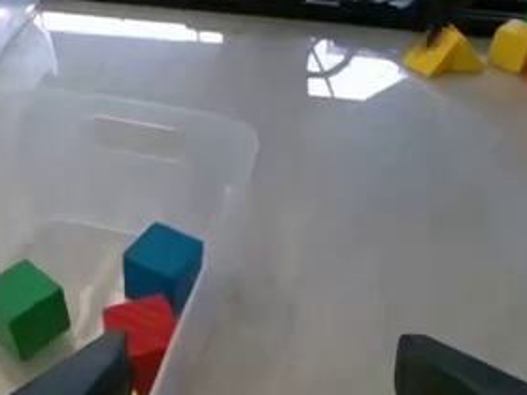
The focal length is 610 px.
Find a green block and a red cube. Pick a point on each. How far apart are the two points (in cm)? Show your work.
Green block: at (19, 297), depth ≈ 27.6 cm
Red cube: at (140, 318), depth ≈ 26.8 cm
Difference across the image ≈ 5.6 cm
Depth difference = 27.6 - 26.8 = 0.8 cm
Straight-line distance = √(difference across the image² + depth difference²) = √(5.6² + 0.8²) = 5.7 cm
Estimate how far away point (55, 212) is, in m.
0.372
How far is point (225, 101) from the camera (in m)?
0.470
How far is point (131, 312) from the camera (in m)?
0.270
